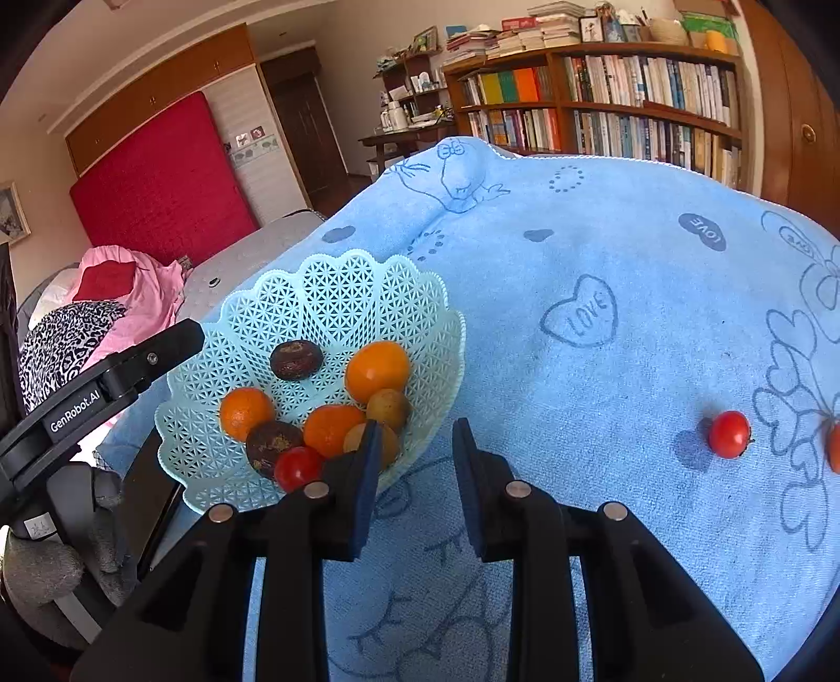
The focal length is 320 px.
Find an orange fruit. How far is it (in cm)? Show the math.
Pixel: (380, 365)
Edges: (344, 381), (408, 360)
Span in the image = sqrt((408 - 344)^2 + (381 - 360)^2) = 67 px
Real span: about 4.2 cm
Distance = focal length * real span / span in the image = 320 * 4.2 / 67 = 20.1 cm
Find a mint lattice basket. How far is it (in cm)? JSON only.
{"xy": [348, 301], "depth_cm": 26.1}
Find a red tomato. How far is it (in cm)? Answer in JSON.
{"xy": [298, 465], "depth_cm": 14.9}
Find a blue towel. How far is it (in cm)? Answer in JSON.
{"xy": [631, 301], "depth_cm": 21.1}
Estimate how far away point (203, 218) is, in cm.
244.6
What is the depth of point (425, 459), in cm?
17.5
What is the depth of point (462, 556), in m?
0.13
